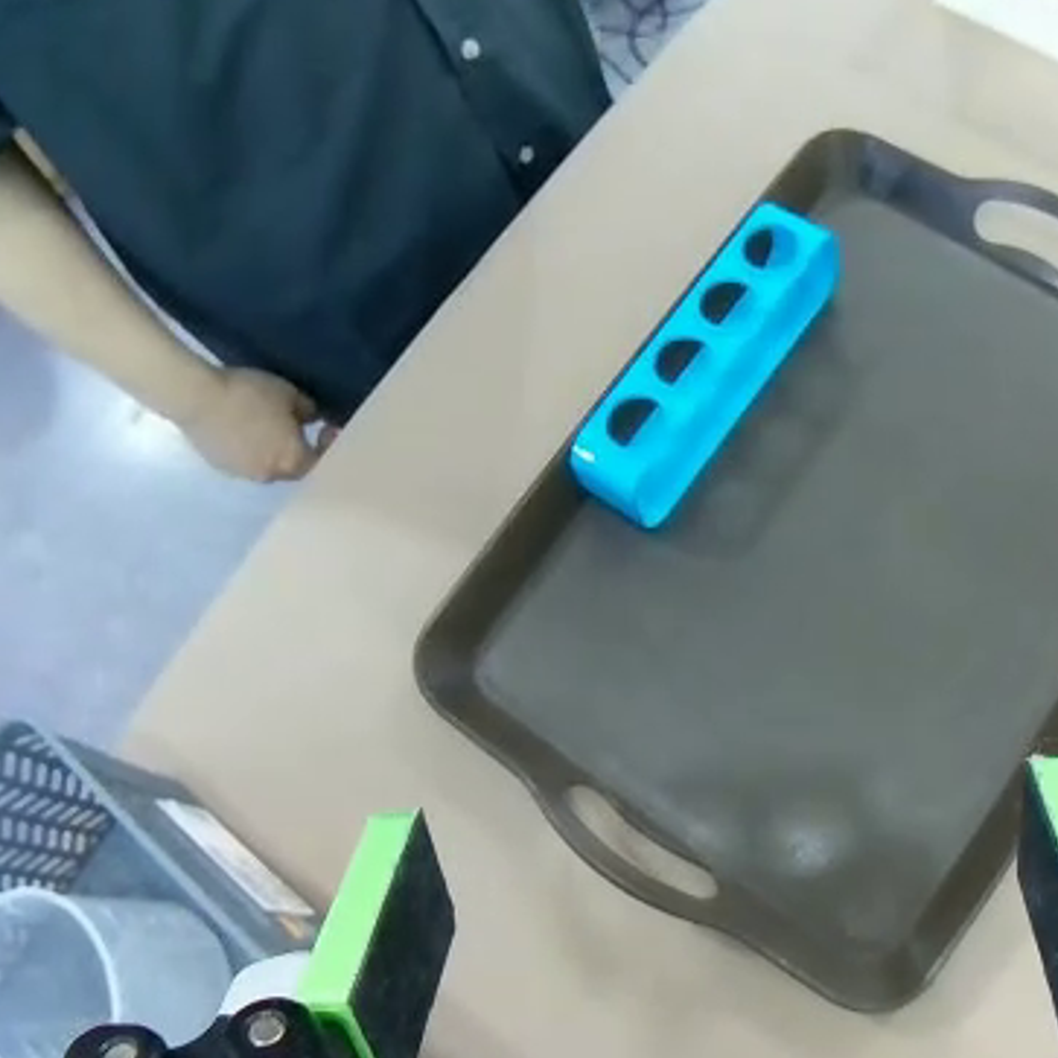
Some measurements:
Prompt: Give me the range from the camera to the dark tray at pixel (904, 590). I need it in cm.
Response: approximately 50.3cm

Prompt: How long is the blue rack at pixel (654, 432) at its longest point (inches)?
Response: approximately 6.8in

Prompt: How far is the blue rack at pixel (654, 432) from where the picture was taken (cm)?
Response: approximately 49.1cm

